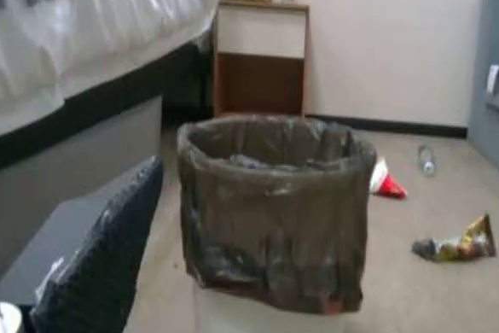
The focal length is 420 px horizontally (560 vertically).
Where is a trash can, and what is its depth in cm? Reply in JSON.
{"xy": [274, 186], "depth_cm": 41.9}
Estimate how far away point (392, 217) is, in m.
1.105
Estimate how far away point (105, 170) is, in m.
0.988
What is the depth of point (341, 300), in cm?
45.0
